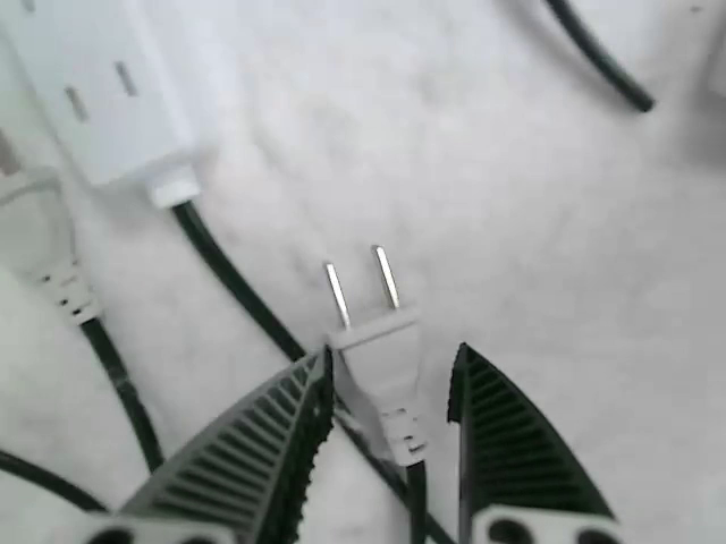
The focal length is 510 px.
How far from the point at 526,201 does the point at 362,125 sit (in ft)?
0.13

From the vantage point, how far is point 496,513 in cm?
7.6

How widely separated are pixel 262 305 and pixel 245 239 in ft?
0.05

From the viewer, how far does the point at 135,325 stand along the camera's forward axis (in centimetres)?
12.8

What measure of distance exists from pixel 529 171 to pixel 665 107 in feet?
0.10

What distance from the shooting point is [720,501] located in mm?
136

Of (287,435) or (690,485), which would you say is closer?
(287,435)

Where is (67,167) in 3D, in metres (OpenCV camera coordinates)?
(-0.066, -0.023, 0.119)

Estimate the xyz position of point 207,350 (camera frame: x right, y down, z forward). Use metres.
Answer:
(-0.037, 0.021, 0.129)

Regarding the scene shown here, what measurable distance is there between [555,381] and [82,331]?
11.9 centimetres

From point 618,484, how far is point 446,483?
0.147 feet

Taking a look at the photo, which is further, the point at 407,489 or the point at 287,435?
the point at 407,489

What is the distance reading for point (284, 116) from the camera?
0.367 ft

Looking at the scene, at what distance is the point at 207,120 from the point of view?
0.371 ft

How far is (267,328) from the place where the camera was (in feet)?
0.41

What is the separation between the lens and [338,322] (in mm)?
126

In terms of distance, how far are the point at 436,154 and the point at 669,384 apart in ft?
0.26

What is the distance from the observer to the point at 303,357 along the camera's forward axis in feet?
0.42

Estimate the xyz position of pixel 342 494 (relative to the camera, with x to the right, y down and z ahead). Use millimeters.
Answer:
(-3, 62, 141)

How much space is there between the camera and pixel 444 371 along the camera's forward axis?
128 millimetres
